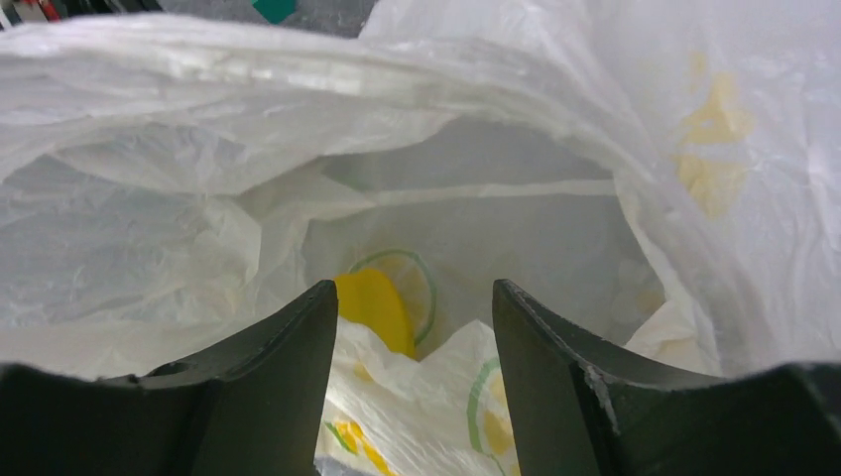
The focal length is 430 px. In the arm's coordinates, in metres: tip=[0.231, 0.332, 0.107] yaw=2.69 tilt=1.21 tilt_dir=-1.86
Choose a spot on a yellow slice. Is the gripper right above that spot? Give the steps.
Yellow slice: pixel (372, 307)
Going straight down, the gripper lands at: (488, 317)
Error right in the picture: about -0.056 m
Error up in the picture: about 0.005 m
Picture right, in the arm's axes = (cos(yaw), sin(yaw)) = (cos(2.69), sin(2.69)) = (-0.900, 0.436)
Picture up, in the arm's axes = (-sin(yaw), cos(yaw)) = (-0.436, -0.900)
Move = error right * picture right + error up * picture up = -0.056 * (-0.900, 0.436) + 0.005 * (-0.436, -0.900) = (0.048, -0.029) m
Target = tip + move = (0.231, 0.332) + (0.048, -0.029) = (0.279, 0.303) m
Length of the move = sqrt(0.048^2 + (-0.029)^2) = 0.056 m
Lined up (within 0.02 m)? 0.056 >= 0.02, so no
